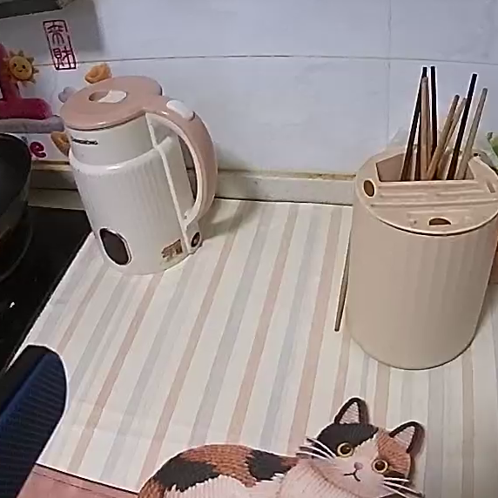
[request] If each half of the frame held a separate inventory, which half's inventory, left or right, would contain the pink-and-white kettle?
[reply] left
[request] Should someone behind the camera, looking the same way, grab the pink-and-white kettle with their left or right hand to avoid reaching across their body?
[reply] left
